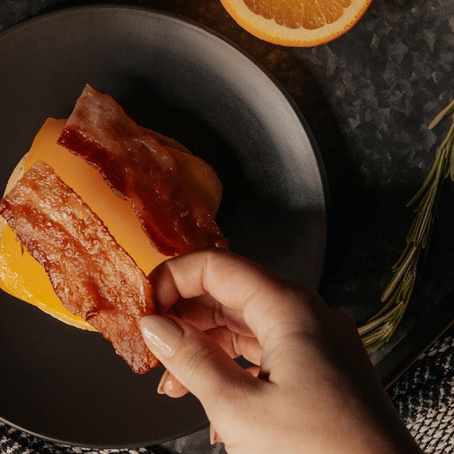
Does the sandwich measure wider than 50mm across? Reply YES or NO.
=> YES
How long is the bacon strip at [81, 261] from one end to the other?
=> around 106mm
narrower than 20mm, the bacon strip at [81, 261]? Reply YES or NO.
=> NO
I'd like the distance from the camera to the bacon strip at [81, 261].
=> around 444mm
